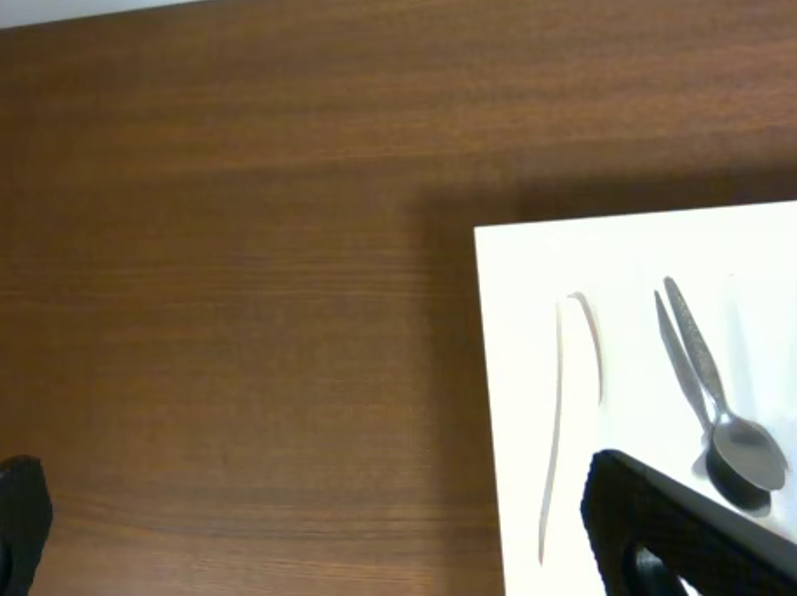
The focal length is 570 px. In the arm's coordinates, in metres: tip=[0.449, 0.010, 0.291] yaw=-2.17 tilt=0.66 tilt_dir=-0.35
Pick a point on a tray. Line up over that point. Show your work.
Tray: at (511, 405)
Spot straight below the gripper: (402, 412)
Gap right in the picture ≈ 0.065 m
Gap up in the picture ≈ 0.007 m
Picture right, in the arm's axes = (cos(yaw), sin(yaw)) = (cos(-2.17), sin(-2.17)) = (-0.564, -0.826)
Picture up, in the arm's axes = (-sin(yaw), cos(yaw)) = (0.826, -0.564)
Move = gap right × picture right + gap up × picture up = 0.065 × (-0.564, -0.826) + 0.007 × (0.826, -0.564) = (-0.031, -0.058) m
New position = tip + move = (0.449, 0.010) + (-0.031, -0.058) = (0.418, -0.048) m
Distance to move = √((-0.031)² + (-0.058)²) = 0.066 m
Already lined up (within 0.02 m)? 0.066 ≥ 0.02, so no
